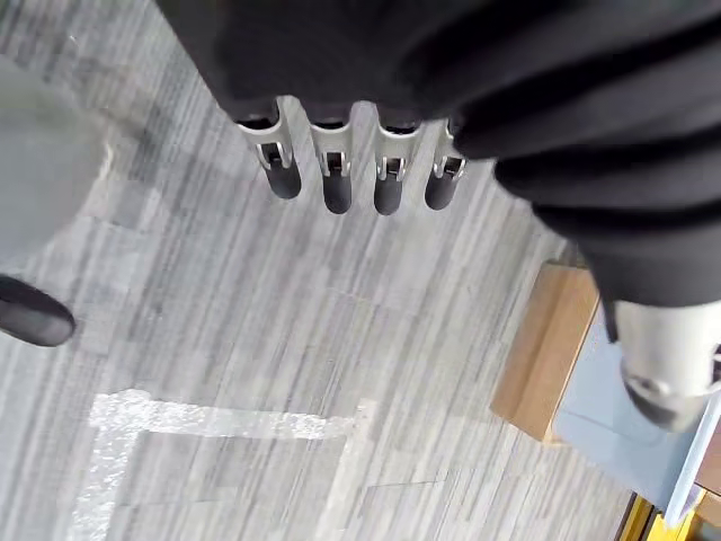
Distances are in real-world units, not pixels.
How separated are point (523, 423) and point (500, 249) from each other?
20.57 inches

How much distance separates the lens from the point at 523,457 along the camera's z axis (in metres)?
1.402

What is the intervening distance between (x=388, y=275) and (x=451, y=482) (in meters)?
0.791

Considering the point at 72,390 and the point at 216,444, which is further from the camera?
the point at 216,444

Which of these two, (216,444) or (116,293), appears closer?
(116,293)

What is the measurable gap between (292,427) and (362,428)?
195mm

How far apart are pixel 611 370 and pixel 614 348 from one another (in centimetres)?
5.6

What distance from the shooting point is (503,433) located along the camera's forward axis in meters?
1.270

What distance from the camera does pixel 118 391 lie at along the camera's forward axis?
57.2 centimetres

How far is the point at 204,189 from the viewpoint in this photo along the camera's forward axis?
57.0 cm

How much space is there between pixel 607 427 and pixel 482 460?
1.564 ft

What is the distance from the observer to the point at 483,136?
6.1 cm

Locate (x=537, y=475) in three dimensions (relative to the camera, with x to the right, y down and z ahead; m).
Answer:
(0.736, 0.794, 1.523)

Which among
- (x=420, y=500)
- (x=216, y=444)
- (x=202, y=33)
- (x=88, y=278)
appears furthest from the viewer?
(x=420, y=500)

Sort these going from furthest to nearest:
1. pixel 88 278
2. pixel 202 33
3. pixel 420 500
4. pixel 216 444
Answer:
pixel 420 500 → pixel 216 444 → pixel 88 278 → pixel 202 33

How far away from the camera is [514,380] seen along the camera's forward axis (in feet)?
3.586

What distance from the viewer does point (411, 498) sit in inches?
41.98

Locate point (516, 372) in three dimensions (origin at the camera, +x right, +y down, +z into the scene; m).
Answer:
(0.463, 0.252, 1.095)

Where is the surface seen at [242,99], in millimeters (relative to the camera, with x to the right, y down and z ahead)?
(-30, -46, 84)

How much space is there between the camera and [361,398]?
859 millimetres

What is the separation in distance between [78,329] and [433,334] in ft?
2.427

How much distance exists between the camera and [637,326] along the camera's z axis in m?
0.067

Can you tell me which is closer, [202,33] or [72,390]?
[202,33]
